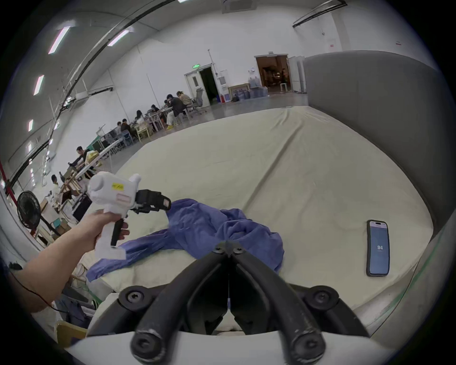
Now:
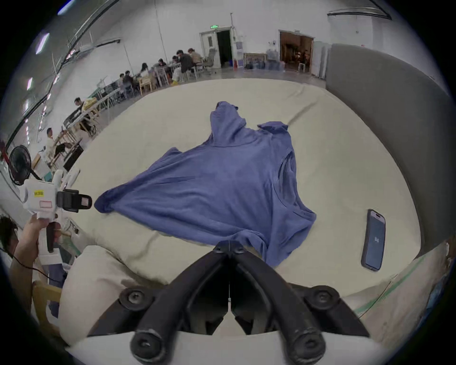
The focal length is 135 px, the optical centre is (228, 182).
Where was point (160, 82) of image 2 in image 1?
[156, 128]
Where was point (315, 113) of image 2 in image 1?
[303, 136]
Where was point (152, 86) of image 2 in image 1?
[149, 132]
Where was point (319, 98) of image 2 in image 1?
[304, 118]
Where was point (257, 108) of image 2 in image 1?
[249, 145]
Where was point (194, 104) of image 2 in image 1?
[191, 152]
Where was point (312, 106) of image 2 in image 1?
[299, 128]
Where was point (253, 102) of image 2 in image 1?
[244, 140]
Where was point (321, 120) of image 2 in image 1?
[310, 141]
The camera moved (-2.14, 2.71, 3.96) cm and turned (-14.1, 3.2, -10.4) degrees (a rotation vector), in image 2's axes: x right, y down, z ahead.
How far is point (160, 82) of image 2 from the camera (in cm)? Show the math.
Match in image 1: (156, 128)
Lens distortion: too large to triangulate
Estimated depth ≈ 390.5 cm
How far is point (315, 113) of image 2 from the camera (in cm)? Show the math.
Match in image 1: (303, 136)
Lens distortion: too large to triangulate
Estimated depth ≈ 51.2 cm
